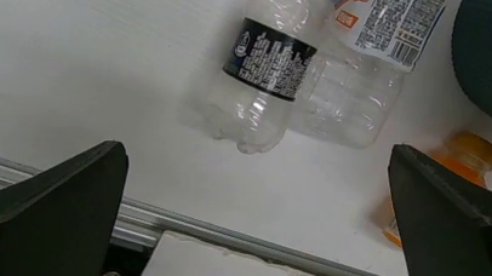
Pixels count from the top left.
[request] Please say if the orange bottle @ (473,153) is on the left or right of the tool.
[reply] right
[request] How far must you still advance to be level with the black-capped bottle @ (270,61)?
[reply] 0.134 meters
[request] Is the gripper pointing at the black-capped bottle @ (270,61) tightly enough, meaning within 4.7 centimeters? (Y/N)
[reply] N
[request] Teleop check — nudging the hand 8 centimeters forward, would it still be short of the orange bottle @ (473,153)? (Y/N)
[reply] Y
